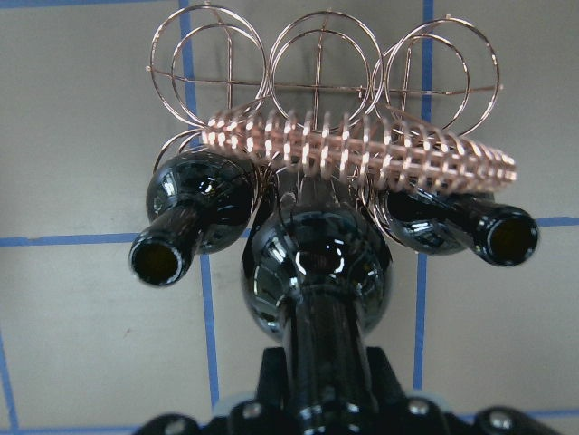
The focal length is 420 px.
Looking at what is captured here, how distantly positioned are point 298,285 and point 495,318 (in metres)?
0.397

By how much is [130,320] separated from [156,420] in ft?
1.317

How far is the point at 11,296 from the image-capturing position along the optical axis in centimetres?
46.8

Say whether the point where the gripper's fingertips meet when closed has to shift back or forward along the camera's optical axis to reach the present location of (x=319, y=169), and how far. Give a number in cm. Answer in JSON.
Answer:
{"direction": "forward", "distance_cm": 4.2}

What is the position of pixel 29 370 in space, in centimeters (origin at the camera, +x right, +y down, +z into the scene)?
(-30.5, 17.7, 48.6)

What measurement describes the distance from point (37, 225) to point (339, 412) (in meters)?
0.448

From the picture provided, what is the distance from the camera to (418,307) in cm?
46.9

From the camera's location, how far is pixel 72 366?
485 mm

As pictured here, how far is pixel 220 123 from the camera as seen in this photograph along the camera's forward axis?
21.5 cm

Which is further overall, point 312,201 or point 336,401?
point 312,201

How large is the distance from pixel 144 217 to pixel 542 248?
1.409 ft

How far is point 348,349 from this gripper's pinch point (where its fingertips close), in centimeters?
4.1

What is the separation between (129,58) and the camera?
1.359 ft

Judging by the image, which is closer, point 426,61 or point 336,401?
point 336,401

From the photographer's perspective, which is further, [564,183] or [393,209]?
[564,183]

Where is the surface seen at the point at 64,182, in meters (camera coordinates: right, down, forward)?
(-0.238, -0.037, 0.441)

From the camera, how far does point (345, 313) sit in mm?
140

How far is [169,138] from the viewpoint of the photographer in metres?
0.431

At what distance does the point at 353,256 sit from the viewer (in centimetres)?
17.0

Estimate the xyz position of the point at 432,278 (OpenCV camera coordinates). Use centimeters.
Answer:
(15.5, 6.7, 46.1)

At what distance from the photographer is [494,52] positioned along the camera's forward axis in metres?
0.410

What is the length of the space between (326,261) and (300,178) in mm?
66

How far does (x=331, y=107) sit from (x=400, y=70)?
76 millimetres

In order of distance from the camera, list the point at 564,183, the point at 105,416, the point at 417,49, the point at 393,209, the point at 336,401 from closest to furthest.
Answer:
the point at 336,401, the point at 393,209, the point at 417,49, the point at 564,183, the point at 105,416

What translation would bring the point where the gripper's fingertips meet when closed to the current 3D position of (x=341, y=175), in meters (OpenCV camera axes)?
(0.011, -0.077, 0.035)

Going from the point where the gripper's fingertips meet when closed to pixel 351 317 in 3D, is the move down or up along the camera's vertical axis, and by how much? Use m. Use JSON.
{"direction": "up", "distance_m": 0.025}

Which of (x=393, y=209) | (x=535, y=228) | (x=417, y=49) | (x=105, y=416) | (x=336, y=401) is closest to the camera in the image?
(x=336, y=401)
